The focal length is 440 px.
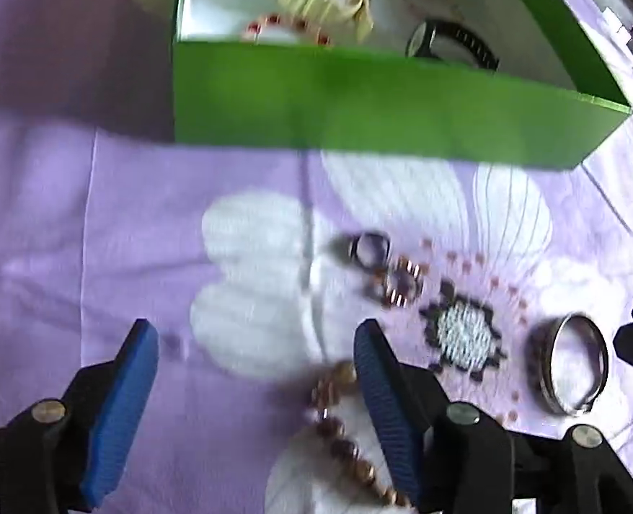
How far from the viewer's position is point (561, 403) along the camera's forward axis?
21.0cm

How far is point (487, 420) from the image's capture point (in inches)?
3.10

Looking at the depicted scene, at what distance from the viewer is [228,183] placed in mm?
213

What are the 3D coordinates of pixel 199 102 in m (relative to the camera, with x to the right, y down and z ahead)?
(-0.052, -0.069, 0.185)

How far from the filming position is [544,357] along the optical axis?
0.725ft

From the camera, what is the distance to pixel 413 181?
0.244 m

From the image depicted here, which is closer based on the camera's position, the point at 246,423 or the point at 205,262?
the point at 246,423

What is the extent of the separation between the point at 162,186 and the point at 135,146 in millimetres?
28

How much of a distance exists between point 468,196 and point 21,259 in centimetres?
24.1

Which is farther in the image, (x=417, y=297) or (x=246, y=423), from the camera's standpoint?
(x=417, y=297)

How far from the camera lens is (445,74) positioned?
0.602 ft

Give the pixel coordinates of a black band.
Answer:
(453, 42)

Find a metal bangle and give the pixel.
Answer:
(567, 363)

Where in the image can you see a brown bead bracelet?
(344, 442)

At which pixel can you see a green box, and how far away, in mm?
(370, 104), 199 mm

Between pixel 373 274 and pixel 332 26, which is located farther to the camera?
pixel 332 26

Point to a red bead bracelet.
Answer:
[287, 29]

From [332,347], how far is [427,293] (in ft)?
0.191

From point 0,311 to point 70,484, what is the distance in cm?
13.9

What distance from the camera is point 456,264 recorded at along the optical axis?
0.230 meters

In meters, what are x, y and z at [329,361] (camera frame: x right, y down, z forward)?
(0.006, 0.046, 0.193)

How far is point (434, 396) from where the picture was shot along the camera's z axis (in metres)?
0.090
